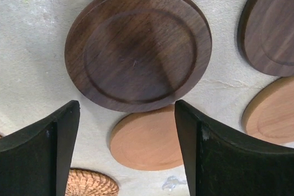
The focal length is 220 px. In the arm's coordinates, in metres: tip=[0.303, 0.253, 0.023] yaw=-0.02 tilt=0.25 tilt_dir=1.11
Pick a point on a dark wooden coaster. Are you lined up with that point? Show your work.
Dark wooden coaster: at (138, 47)
Spot straight below the gripper: (126, 98)
Offset right in the image ≈ 0.007 m
Offset up in the image ≈ 0.041 m
Image right, in the arm's axes = (cos(yaw), sin(yaw)) = (cos(-0.02), sin(-0.02)) = (1.000, -0.020)
Image up, in the arm's axes = (-sin(yaw), cos(yaw)) = (0.020, 1.000)
Move = offset right × image right + offset up × image up = 0.007 × (1.000, -0.020) + 0.041 × (0.020, 1.000) = (0.008, 0.041) m
New position = tip + move = (0.303, 0.253) + (0.008, 0.041) = (0.311, 0.294) m
Length of the move = √(0.008² + 0.041²) = 0.042 m
Lined up (within 0.02 m)? 0.042 ≥ 0.02, so no
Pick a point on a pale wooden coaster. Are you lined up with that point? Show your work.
Pale wooden coaster: at (150, 141)
Spot straight below the gripper: (126, 98)
Offset right in the image ≈ 0.020 m
Offset up in the image ≈ -0.053 m
Image right, in the arm's axes = (cos(yaw), sin(yaw)) = (cos(-0.02), sin(-0.02)) = (1.000, -0.020)
Image up, in the arm's axes = (-sin(yaw), cos(yaw)) = (0.020, 1.000)
Move = offset right × image right + offset up × image up = 0.020 × (1.000, -0.020) + (-0.053) × (0.020, 1.000) = (0.019, -0.053) m
New position = tip + move = (0.303, 0.253) + (0.019, -0.053) = (0.322, 0.200) m
Length of the move = √(0.019² + (-0.053)²) = 0.056 m
Lined up (within 0.02 m)? 0.056 ≥ 0.02, so no
